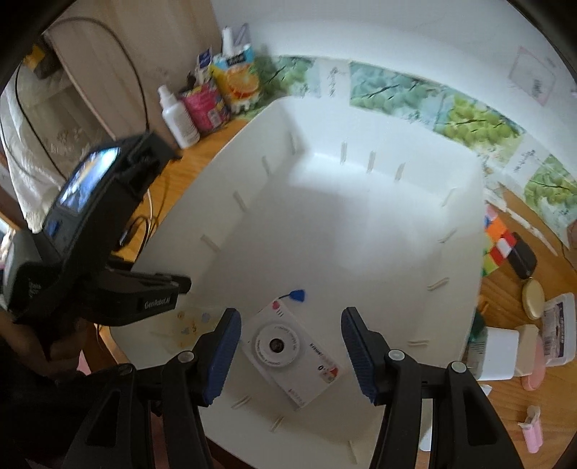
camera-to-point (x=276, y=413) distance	0.170m
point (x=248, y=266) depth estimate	0.237m
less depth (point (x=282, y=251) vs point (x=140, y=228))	Point (x=282, y=251)
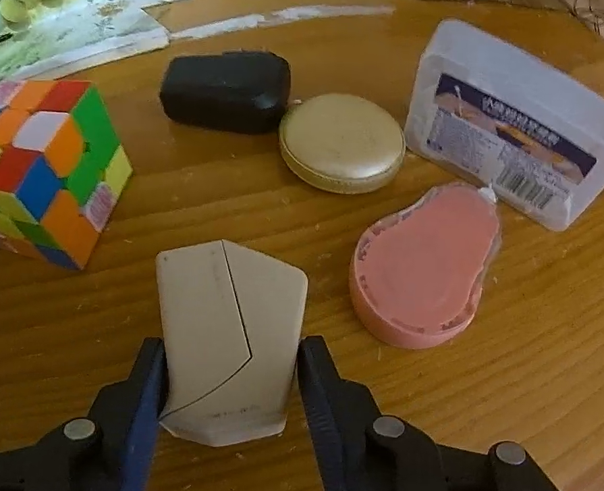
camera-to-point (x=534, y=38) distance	0.265m
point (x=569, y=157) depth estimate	0.136m
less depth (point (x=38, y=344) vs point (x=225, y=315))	Point (x=225, y=315)
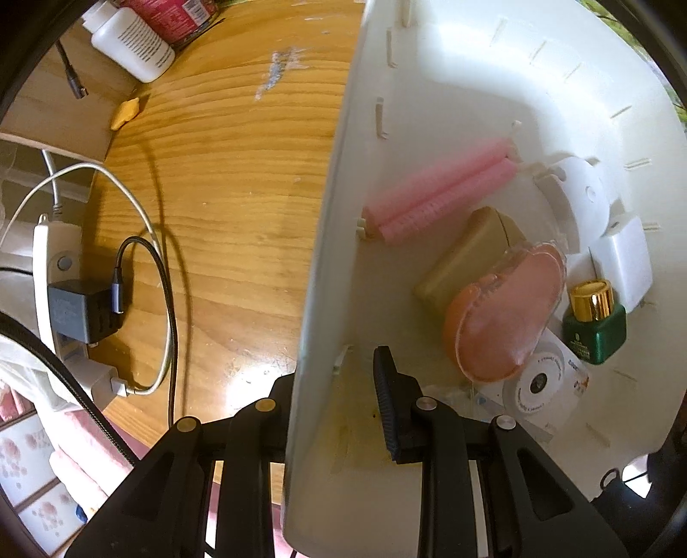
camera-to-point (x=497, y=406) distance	0.216m
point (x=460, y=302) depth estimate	0.187m
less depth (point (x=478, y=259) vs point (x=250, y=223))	Point (x=478, y=259)
